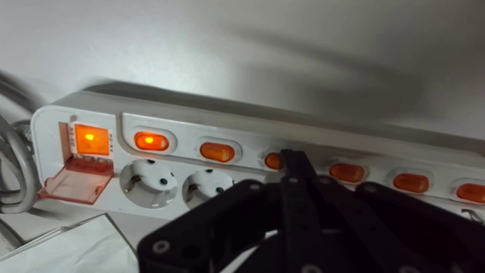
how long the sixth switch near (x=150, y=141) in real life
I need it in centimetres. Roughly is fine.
2 centimetres.
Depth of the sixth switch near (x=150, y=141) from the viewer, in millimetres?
177 millimetres or so.
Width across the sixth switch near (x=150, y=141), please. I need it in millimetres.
Close to 13 millimetres.
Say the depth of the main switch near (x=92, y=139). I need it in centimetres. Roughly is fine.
Estimated at 18 centimetres.
